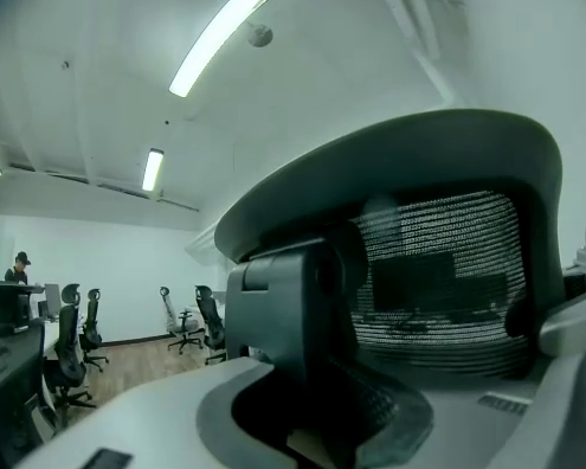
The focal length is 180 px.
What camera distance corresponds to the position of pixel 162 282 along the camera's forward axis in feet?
11.19

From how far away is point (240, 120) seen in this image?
2221 mm

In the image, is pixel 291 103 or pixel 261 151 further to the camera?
pixel 261 151

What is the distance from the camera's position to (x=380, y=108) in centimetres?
152.5

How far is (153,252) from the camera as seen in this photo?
3458 mm

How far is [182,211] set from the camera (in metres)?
4.25

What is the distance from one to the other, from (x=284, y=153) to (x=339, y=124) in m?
0.85

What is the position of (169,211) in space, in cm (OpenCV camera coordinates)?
(-300.6, -62.3, 399.4)

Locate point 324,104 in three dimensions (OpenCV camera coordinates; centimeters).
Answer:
(36.7, -162.8, 199.5)

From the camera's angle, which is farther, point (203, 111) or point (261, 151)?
point (261, 151)

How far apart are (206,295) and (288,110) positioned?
8.254 ft

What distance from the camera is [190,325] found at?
2.75 m

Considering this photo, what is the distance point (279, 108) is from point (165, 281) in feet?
12.93

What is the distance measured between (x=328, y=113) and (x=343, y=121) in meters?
0.30

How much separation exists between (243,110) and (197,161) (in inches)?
54.23

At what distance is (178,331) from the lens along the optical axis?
251.2 cm

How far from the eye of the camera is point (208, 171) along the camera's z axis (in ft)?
10.48

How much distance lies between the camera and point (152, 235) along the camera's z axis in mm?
3545

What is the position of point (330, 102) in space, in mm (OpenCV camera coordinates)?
(434, -1645, 1959)

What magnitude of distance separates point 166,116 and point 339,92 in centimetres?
224.3
